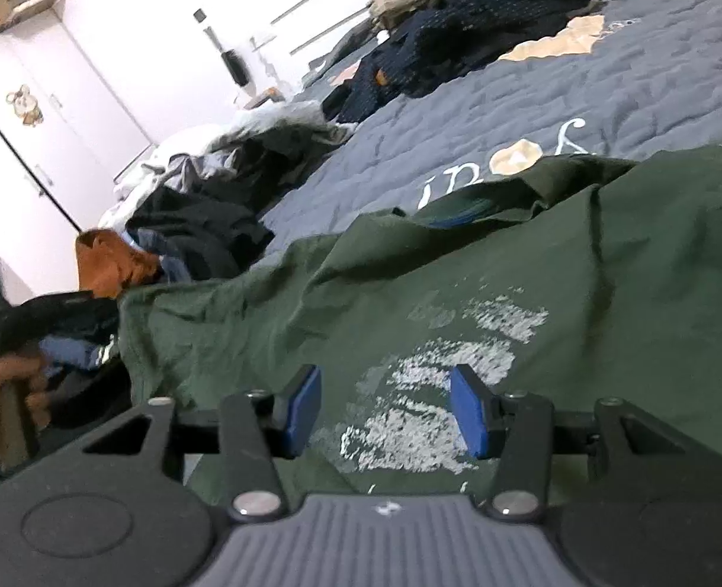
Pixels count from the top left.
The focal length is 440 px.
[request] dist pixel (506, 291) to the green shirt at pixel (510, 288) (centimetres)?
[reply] 0.3 centimeters
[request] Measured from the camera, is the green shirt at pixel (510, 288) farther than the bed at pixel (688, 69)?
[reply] No
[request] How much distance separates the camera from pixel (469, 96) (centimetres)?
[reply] 60.5 centimeters
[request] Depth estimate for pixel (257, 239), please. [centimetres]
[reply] 59.3 centimeters
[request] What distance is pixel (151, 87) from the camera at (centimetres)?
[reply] 201.0 centimeters
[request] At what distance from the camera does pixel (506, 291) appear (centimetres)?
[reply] 25.1 centimeters
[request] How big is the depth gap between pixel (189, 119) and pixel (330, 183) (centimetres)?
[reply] 147.8 centimeters
